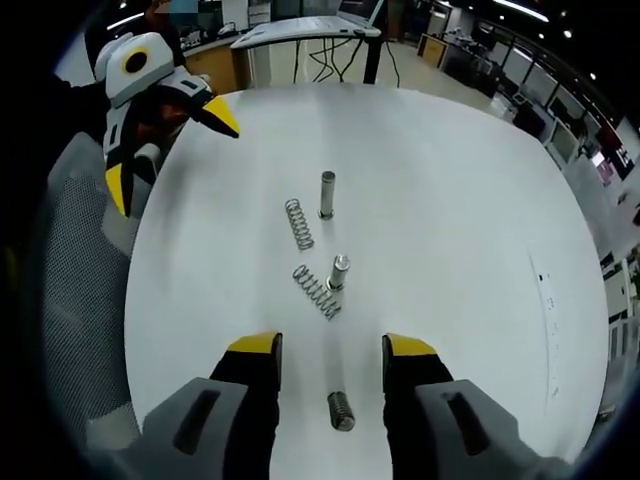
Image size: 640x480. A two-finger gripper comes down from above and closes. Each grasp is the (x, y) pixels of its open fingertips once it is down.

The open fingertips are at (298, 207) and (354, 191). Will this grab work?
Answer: Yes

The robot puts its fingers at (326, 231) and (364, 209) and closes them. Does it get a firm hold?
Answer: No

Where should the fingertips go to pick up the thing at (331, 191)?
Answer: [[303, 191], [349, 206]]

